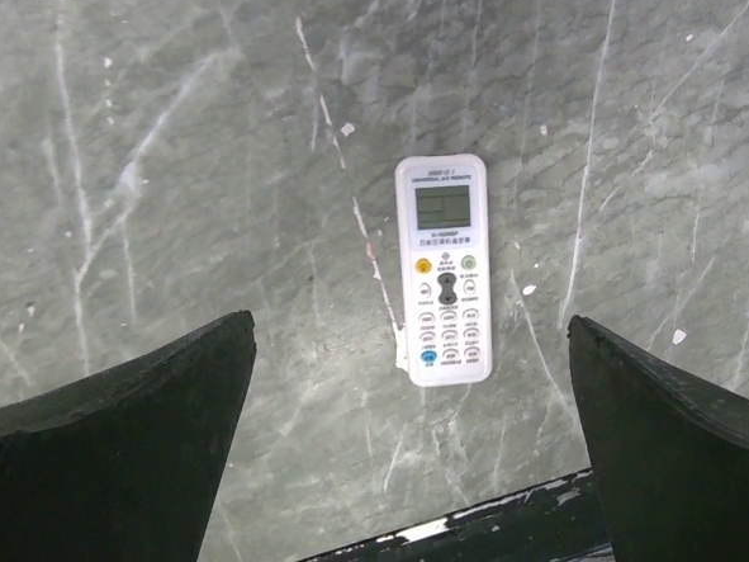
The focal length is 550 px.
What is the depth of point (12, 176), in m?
0.29
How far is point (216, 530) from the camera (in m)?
0.35
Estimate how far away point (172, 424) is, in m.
0.10
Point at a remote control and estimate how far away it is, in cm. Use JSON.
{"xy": [442, 216], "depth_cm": 29.6}
